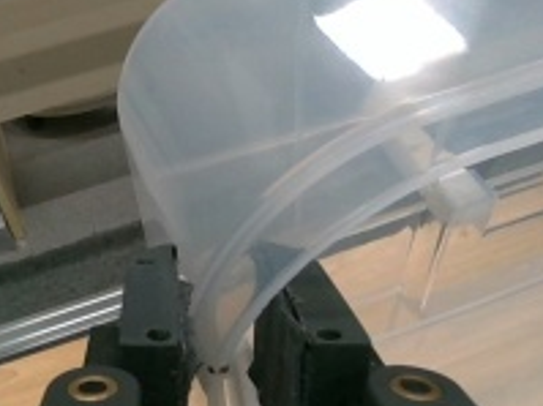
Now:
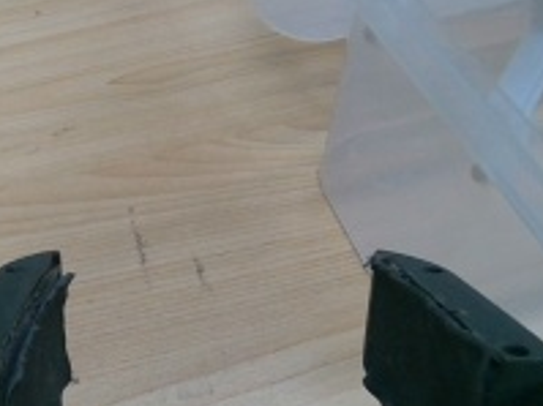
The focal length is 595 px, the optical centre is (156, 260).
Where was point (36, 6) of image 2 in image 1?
out of view
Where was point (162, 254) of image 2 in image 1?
out of view
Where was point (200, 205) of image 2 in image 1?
out of view
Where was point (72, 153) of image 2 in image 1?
out of view
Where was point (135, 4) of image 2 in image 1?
out of view
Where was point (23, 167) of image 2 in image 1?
out of view
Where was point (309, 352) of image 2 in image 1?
out of view
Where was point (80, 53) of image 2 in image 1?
out of view
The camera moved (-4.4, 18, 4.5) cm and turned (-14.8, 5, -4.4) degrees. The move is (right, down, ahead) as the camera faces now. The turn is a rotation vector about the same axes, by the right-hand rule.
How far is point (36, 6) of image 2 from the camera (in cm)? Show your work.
Same point in image 1: out of view, so can't triangulate
Depth ≈ 33.4 cm
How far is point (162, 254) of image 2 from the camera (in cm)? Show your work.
Same point in image 1: out of view, so can't triangulate
Depth ≈ 24.2 cm
